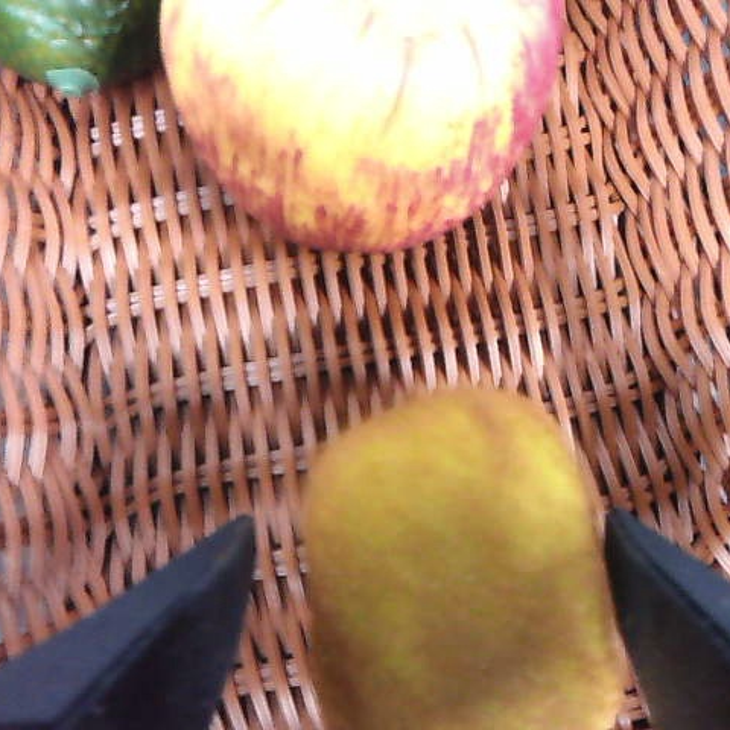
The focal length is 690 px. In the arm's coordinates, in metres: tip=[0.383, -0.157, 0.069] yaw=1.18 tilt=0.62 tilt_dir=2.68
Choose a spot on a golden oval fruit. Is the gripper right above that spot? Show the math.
Golden oval fruit: at (458, 563)
Going straight down, the gripper lands at: (438, 532)
Gap right in the image ≈ 0.002 m
Gap up in the image ≈ -0.005 m
Image right, in the arm's axes = (cos(yaw), sin(yaw)) = (cos(1.18), sin(1.18)) = (0.381, 0.925)
Image up, in the arm's axes = (-sin(yaw), cos(yaw)) = (-0.925, 0.381)
Move = gap right × image right + gap up × image up = 0.002 × (0.381, 0.925) + (-0.005) × (-0.925, 0.381) = (0.005, 0.000) m
Target = tip + move = (0.383, -0.157) + (0.005, 0.000) = (0.388, -0.157) m
Distance to move = √(0.005² + 0.000²) = 0.005 m
Lined up (within 0.02 m)? 0.005 < 0.02, so yes
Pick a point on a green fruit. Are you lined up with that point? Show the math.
Green fruit: at (57, 37)
Going straight down, the gripper lands at: (438, 532)
Gap right in the image ≈ -0.073 m
Gap up in the image ≈ 0.094 m
Image right, in the arm's axes = (cos(yaw), sin(yaw)) = (cos(1.18), sin(1.18)) = (0.381, 0.925)
Image up, in the arm's axes = (-sin(yaw), cos(yaw)) = (-0.925, 0.381)
Move = gap right × image right + gap up × image up = -0.073 × (0.381, 0.925) + 0.094 × (-0.925, 0.381) = (-0.115, -0.032) m
Target = tip + move = (0.383, -0.157) + (-0.115, -0.032) = (0.268, -0.189) m
Distance to move = √((-0.115)² + (-0.032)²) = 0.119 m
Lined up (within 0.02 m)? 0.119 ≥ 0.02, so no
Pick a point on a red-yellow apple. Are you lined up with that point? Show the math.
Red-yellow apple: at (361, 108)
Going straight down, the gripper lands at: (438, 532)
Gap right in the image ≈ -0.013 m
Gap up in the image ≈ 0.062 m
Image right, in the arm's axes = (cos(yaw), sin(yaw)) = (cos(1.18), sin(1.18)) = (0.381, 0.925)
Image up, in the arm's axes = (-sin(yaw), cos(yaw)) = (-0.925, 0.381)
Move = gap right × image right + gap up × image up = -0.013 × (0.381, 0.925) + 0.062 × (-0.925, 0.381) = (-0.062, 0.012) m
Target = tip + move = (0.383, -0.157) + (-0.062, 0.012) = (0.321, -0.145) m
Distance to move = √((-0.062)² + 0.012²) = 0.063 m
Lined up (within 0.02 m)? 0.063 ≥ 0.02, so no
